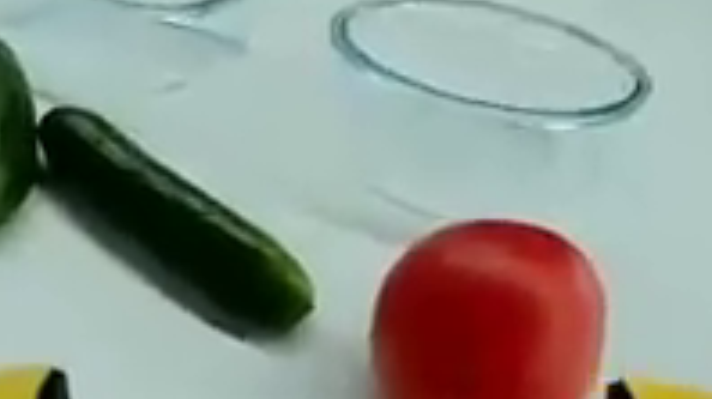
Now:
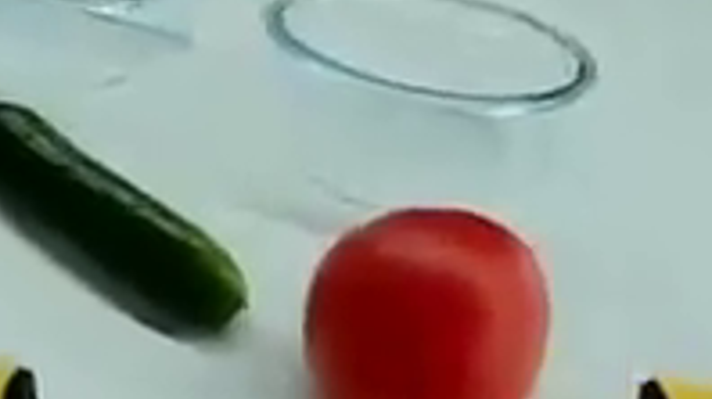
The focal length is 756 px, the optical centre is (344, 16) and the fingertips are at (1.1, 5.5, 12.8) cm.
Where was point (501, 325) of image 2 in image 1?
[558, 333]
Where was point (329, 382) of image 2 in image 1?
[393, 386]
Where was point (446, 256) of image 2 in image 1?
[509, 266]
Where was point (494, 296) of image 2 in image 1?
[552, 305]
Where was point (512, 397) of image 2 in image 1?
out of view
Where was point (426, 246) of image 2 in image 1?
[490, 256]
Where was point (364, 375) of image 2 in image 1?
[428, 379]
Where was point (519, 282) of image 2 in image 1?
[576, 292]
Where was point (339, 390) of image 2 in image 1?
[403, 393]
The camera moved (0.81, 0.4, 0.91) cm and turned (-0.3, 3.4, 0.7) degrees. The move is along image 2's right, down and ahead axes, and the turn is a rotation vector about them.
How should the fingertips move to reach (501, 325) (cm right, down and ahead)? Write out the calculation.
Match in image 1: (558, 333)
Lens distortion: too large to triangulate
Estimated depth ≈ 18.5 cm
Right of the camera ≈ 4.2 cm
Down from the camera ≈ 8.2 cm
From the fingertips = (right, down, depth) - fingertips = (4.2, 8.2, 18.5) - (1.1, 5.5, 12.8) = (3.1, 2.7, 5.7) cm
Would the fingertips close on that exact spot? no
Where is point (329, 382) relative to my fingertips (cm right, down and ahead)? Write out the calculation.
Match in image 1: (393, 386)
Lens distortion: too large to triangulate
Estimated depth ≈ 19.3 cm
Right of the camera ≈ -0.4 cm
Down from the camera ≈ 10.2 cm
From the fingertips = (right, down, depth) - fingertips = (-0.4, 10.2, 19.3) - (1.1, 5.5, 12.8) = (-1.5, 4.7, 6.5) cm
Would the fingertips close on that exact spot? no
